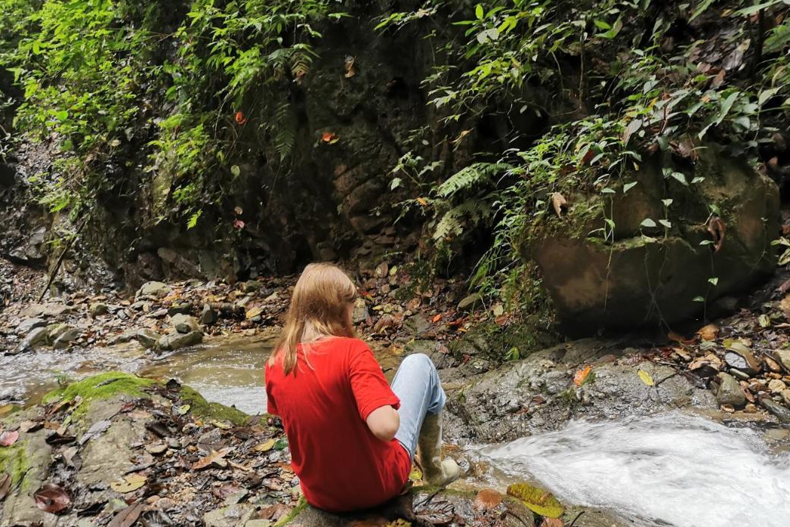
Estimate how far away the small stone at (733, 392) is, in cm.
382.0
